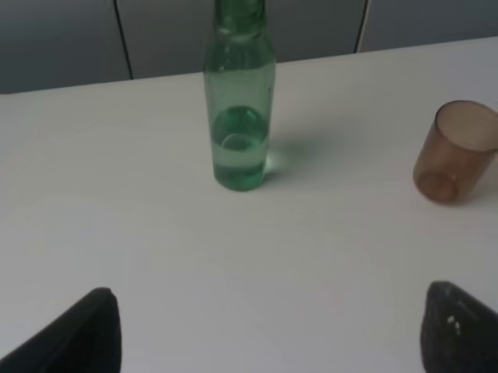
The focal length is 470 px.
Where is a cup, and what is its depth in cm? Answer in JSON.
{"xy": [455, 151], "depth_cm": 45.4}
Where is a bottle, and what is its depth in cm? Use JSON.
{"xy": [239, 109], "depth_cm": 43.2}
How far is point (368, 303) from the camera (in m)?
0.448
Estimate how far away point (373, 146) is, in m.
0.570
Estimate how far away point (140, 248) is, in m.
0.476
